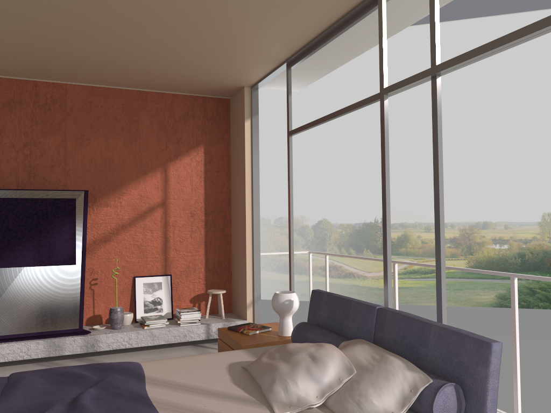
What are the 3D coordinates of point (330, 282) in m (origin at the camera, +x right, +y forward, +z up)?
(2.58, 22.55, -3.60)

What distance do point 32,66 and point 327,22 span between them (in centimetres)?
322

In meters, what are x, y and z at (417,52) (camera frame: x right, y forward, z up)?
(6.46, 21.73, 6.99)

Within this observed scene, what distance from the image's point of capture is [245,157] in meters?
5.89

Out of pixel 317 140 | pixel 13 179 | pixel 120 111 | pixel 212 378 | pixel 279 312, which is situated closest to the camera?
pixel 212 378

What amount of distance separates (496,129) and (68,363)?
20.2 meters

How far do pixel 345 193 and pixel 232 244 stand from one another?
54.5ft

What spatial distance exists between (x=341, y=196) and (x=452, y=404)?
2063 centimetres

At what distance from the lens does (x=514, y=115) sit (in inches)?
808

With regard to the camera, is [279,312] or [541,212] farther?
[541,212]

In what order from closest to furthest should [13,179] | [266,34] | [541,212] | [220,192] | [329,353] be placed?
[329,353]
[266,34]
[13,179]
[220,192]
[541,212]

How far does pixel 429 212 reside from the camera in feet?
70.2

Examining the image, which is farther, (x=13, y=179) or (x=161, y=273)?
(x=161, y=273)

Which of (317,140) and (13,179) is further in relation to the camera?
(317,140)

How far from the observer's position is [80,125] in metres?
5.70

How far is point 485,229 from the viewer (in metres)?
20.7

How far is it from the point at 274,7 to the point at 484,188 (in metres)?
19.3

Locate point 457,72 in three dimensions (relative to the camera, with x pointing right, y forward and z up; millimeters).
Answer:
(8075, 21219, 5946)

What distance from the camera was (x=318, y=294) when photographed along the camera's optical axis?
347 centimetres

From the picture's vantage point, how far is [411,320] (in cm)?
253

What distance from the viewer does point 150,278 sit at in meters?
5.93

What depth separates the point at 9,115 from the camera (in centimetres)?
541

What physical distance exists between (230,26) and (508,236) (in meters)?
19.6
